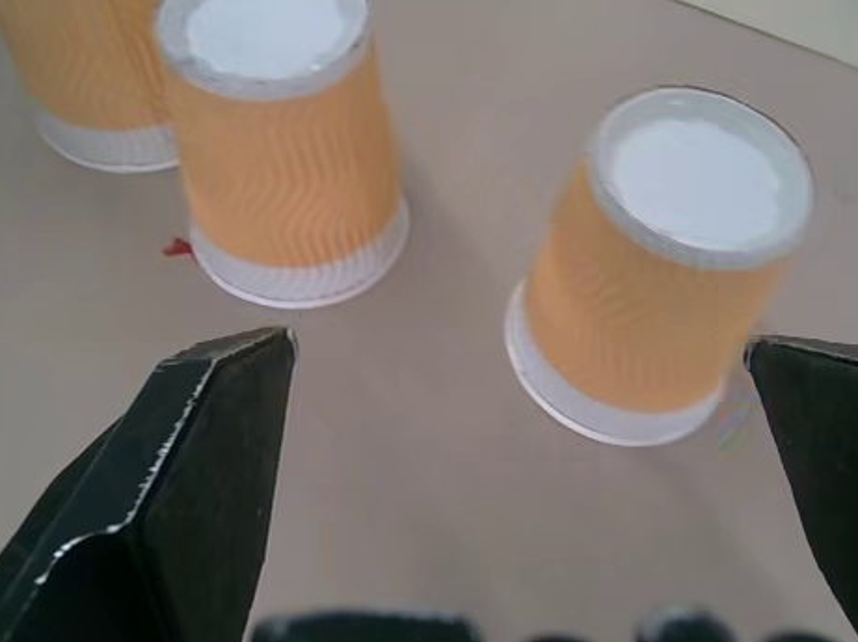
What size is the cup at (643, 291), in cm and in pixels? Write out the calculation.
True size ≈ 10.3 cm
Endpoints: (575, 428), (738, 104)
Apparent size = sqrt((738 - 575)^2 + (428 - 104)^2) = 363 px
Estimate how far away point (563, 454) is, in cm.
22.1
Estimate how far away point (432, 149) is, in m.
0.28
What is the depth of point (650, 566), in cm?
20.6
